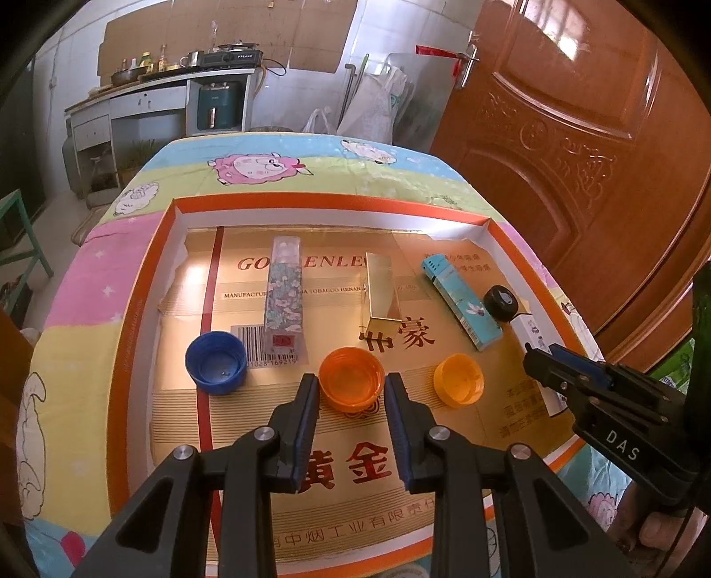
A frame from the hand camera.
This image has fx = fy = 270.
Q: Compared with the floral box seen at (285, 303), is the black cap seen at (501, 303) farther from the camera? (Y/N)
A: Y
Q: Estimate the distance from the camera to the blue cap seen at (216, 363). No need to be exact. Reply in plain English.
A: Roughly 12 cm.
Q: Distance of the gold box seen at (382, 296) from the lens? No need to be exact. Reply in plain English.
A: The camera is 16 cm from the gold box seen at (382, 296).
Q: Looking at this photo, what's the depth of the orange-rimmed cardboard tray seen at (133, 311)? No need to be exact. Reply in plain English.
A: It's about 11 cm away.
Q: Please determine whether the teal box seen at (460, 307) is closer to the camera than the small orange cap seen at (459, 380). (Y/N)
A: N
Q: How far does the camera sit from the big orange cap seen at (352, 377)? No need to be exact. Reply in plain English.
A: Maybe 13 cm.
